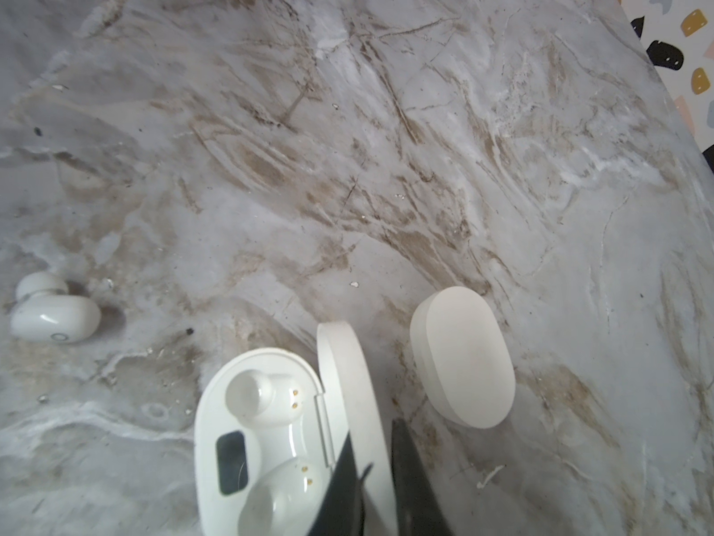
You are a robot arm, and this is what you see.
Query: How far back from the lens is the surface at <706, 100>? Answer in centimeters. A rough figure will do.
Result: In this image, the depth of the surface at <706, 100> is roughly 32 cm.
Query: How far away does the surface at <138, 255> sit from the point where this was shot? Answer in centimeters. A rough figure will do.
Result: Seen from the camera, the surface at <138, 255> lies at a depth of 13 cm.
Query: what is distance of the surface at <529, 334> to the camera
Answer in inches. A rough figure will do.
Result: The distance between the lens and the surface at <529, 334> is 7 in.
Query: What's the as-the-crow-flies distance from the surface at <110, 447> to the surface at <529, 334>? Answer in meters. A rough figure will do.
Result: Measured in 3D, the distance from the surface at <110, 447> to the surface at <529, 334> is 0.20 m.
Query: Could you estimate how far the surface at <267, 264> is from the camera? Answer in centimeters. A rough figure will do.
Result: The surface at <267, 264> lies at roughly 14 cm from the camera.
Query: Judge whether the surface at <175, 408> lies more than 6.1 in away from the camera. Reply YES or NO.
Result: NO.
